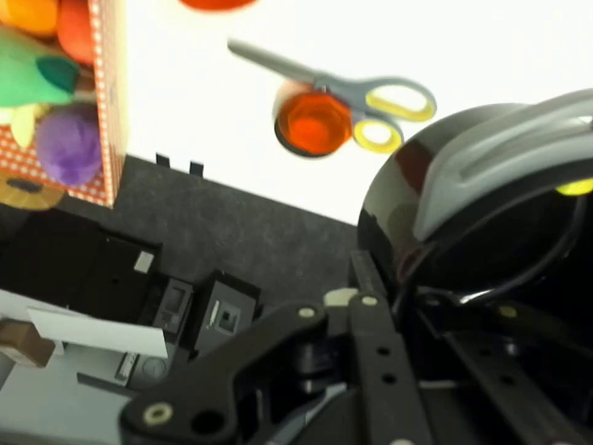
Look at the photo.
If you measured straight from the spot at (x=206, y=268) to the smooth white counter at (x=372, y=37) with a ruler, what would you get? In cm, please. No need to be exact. Looks like 199 cm.
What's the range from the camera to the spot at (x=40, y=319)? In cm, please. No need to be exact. I'd estimate 205 cm.
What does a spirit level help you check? whether a surface is level
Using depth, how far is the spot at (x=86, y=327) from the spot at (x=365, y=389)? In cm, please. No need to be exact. Approximately 224 cm.
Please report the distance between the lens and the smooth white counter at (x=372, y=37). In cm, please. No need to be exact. Somewhere near 40 cm.
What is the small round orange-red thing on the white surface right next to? a pair of scissors
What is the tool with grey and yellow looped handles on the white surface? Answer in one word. scissors
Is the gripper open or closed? closed, or nearly closed
